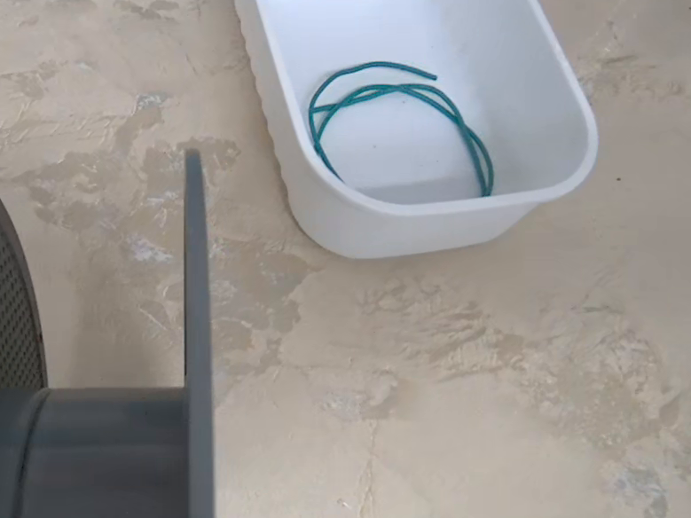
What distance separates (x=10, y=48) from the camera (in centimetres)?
36.1

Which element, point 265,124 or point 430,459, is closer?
point 430,459

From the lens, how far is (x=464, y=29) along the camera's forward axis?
17.39 inches

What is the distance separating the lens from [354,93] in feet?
1.349

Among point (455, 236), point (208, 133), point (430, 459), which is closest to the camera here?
point (430, 459)

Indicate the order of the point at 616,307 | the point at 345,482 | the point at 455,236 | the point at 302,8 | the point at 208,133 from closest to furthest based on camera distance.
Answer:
the point at 345,482, the point at 455,236, the point at 208,133, the point at 616,307, the point at 302,8

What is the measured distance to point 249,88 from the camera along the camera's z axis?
0.399 meters

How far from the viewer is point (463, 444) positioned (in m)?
0.326

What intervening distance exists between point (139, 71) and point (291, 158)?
0.129 meters

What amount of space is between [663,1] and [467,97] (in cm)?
21.7

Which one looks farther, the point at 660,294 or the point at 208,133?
the point at 660,294

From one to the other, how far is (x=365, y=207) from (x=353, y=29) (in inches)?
7.56

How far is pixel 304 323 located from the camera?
0.331 metres

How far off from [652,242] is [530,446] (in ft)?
0.540

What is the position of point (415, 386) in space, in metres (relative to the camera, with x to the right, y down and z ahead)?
(0.035, 0.065, 0.333)

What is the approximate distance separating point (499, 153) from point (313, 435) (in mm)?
211

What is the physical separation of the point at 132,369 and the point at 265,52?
0.179 meters

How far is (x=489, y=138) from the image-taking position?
0.422m

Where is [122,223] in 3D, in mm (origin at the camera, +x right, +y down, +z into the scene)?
(-127, -19, 325)

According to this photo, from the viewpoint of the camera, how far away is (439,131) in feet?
1.385

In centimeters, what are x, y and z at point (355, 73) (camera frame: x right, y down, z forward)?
(0.1, -11.3, 42.5)

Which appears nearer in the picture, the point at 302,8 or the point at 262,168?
the point at 262,168

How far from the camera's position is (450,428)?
12.90 inches
